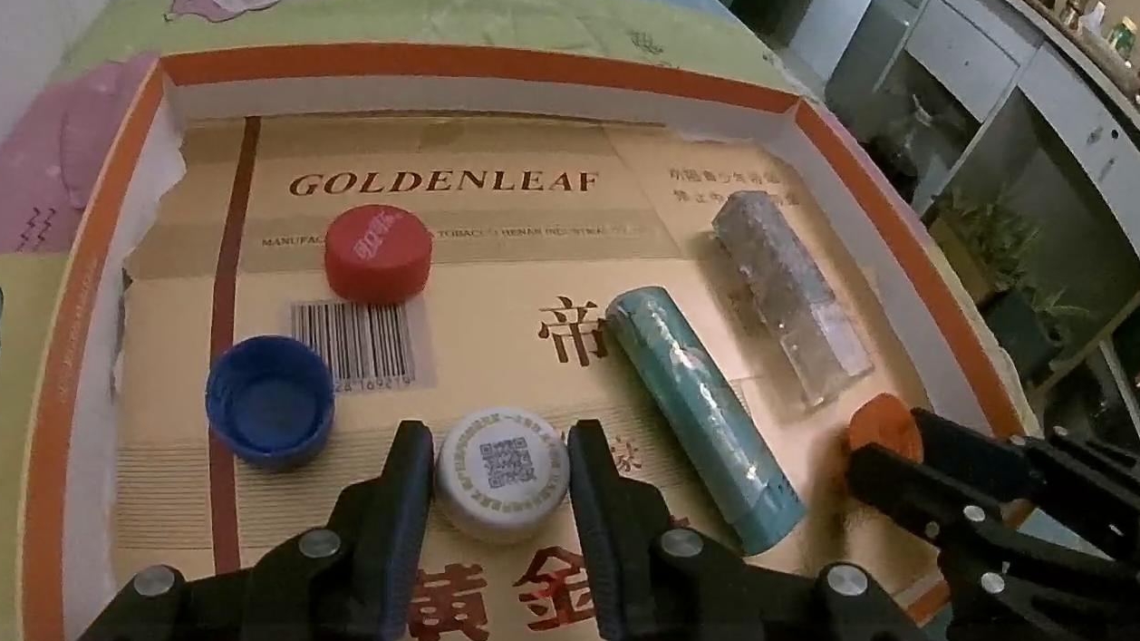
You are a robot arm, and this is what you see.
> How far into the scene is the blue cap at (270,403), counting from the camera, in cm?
12.1 centimeters
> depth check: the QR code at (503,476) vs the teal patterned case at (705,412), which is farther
the teal patterned case
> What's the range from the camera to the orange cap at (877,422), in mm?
147 millimeters
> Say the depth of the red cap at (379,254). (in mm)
144 millimeters
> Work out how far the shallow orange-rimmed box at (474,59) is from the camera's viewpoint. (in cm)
20.5 centimeters
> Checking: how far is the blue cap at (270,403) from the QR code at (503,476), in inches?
2.2 inches
